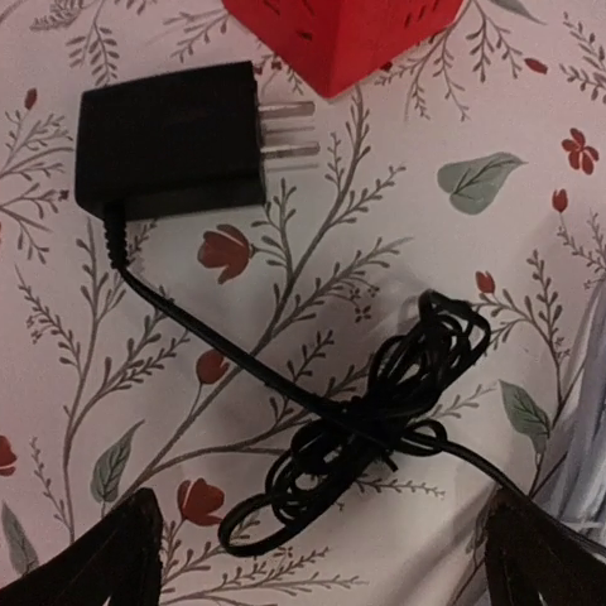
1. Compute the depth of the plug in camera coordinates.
0.097m
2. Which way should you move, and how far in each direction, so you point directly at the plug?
0.038m to the left / 0.080m up
